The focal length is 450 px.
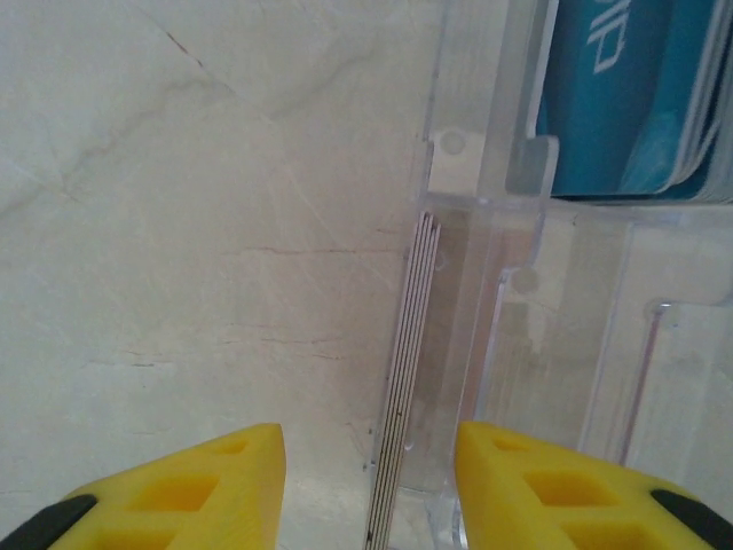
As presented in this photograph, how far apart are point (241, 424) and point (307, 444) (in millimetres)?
26

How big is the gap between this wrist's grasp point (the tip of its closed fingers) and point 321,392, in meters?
0.066

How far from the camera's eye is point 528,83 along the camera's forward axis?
134 mm

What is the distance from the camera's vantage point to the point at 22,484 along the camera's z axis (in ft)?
0.606

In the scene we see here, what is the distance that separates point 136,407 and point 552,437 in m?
0.150

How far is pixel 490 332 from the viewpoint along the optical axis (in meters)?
0.144

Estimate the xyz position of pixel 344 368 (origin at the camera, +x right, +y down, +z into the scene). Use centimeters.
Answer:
(-0.6, 3.1, 15.4)

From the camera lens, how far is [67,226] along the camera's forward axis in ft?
0.548

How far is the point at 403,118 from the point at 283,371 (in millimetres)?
94

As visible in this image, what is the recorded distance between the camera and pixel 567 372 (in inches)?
5.57

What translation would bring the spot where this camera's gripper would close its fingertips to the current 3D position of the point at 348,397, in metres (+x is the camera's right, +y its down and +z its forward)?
(-0.006, 0.006, 0.062)

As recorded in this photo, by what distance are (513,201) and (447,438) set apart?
0.081 m

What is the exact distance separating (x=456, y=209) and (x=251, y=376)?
92 millimetres

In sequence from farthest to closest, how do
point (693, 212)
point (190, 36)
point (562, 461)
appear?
1. point (190, 36)
2. point (693, 212)
3. point (562, 461)

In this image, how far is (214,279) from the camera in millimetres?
159

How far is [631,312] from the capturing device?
5.35 inches

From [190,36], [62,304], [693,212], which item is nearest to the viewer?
[693,212]

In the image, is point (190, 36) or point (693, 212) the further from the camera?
point (190, 36)

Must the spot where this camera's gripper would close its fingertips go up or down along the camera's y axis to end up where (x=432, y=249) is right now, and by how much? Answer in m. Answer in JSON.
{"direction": "up", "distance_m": 0.044}

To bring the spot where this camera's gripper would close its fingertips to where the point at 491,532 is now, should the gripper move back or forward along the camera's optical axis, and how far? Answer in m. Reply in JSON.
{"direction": "back", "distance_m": 0.024}

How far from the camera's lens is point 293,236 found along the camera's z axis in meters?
0.152

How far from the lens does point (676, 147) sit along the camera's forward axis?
6.3 centimetres

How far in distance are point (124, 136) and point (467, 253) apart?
12.6cm

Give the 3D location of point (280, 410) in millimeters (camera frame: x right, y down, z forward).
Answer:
(-29, 48, 160)

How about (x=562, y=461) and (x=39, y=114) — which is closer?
(x=562, y=461)

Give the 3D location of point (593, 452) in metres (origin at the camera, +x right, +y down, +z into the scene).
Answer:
(0.074, 0.056, 0.143)

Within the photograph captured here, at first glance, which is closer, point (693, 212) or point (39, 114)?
point (693, 212)
